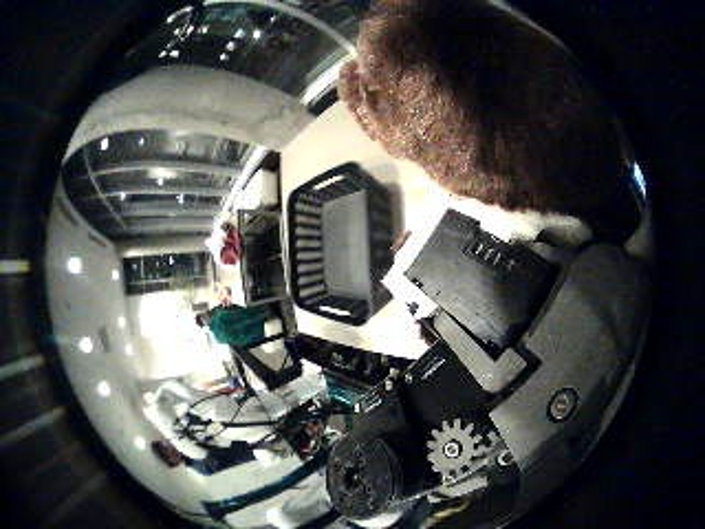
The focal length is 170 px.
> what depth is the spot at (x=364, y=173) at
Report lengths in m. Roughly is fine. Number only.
0.32
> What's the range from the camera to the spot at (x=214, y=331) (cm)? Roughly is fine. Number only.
156
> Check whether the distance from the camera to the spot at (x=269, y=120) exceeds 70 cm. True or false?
True.
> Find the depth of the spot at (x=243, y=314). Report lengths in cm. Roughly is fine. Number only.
176
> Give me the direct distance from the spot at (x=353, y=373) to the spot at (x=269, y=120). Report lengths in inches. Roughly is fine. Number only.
71
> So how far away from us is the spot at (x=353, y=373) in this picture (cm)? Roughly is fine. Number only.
51
